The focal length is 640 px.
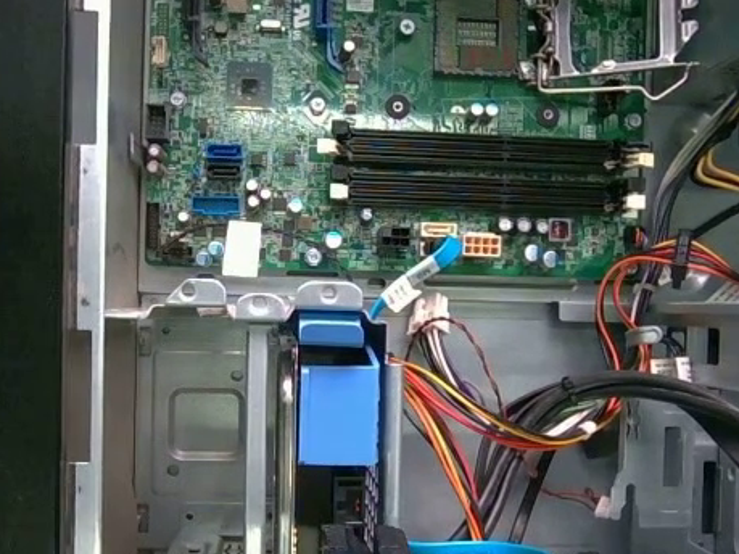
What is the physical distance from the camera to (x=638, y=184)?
311 mm

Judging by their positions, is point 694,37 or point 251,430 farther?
point 694,37

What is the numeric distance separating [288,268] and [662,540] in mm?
219

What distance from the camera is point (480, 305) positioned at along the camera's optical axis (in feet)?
1.078

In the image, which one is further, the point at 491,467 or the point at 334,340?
the point at 491,467

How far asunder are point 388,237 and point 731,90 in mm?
184

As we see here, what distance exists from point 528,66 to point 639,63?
50mm

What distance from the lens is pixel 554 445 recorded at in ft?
0.873

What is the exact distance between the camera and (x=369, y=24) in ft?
1.039

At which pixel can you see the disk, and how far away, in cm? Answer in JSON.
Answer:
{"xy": [337, 403], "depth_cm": 16.6}

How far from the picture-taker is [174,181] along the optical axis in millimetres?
299

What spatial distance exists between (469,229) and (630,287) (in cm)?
8.6

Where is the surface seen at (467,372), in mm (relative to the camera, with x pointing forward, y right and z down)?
(326, 49, 49)

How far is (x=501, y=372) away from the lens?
12.99 inches

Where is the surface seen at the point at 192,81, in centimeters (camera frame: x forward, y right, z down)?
(30.2, -8.5, -9.3)

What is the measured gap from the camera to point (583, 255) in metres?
0.328

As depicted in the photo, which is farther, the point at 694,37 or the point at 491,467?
the point at 694,37

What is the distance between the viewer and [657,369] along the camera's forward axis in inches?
11.81
